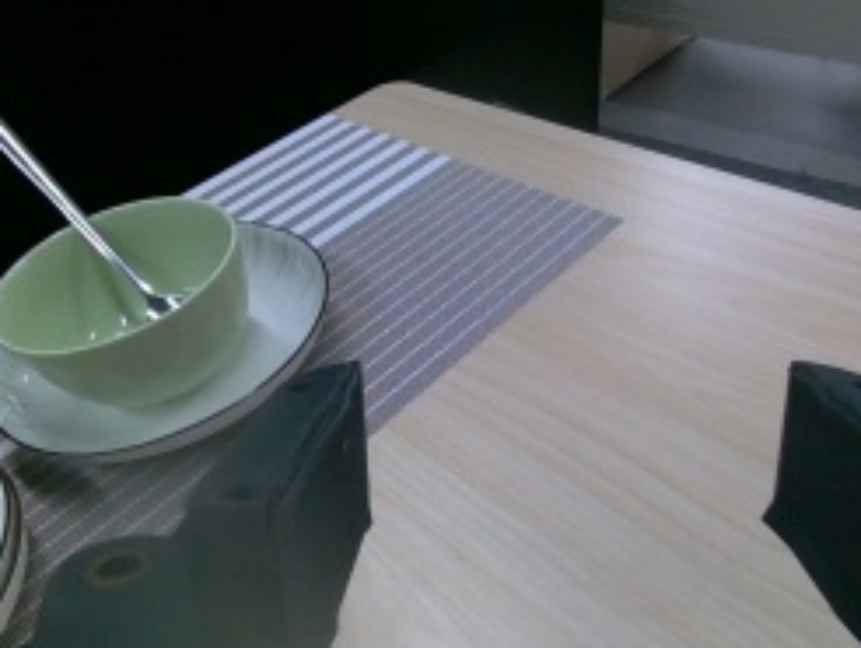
Is the breadth of the green bowl smaller than 200 millimeters?

Yep.

How far is the white plate seen at (61, 425) to the metal spoon seen at (145, 288)? Roughly is fine.

Roughly 84 millimeters.

Find the depth of the green bowl. Roughly is fine.

Looks like 398 millimeters.

